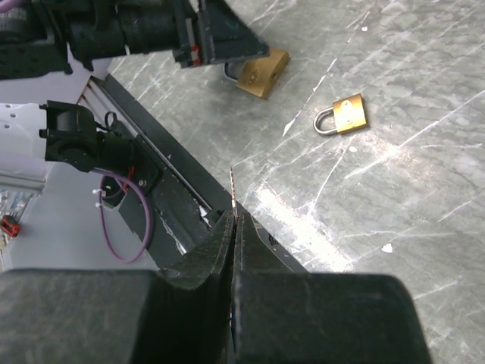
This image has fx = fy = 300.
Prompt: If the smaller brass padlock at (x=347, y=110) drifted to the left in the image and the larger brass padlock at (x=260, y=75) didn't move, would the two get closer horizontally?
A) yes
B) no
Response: A

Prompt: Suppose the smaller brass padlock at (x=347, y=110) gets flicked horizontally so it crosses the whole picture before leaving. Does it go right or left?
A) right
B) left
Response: B

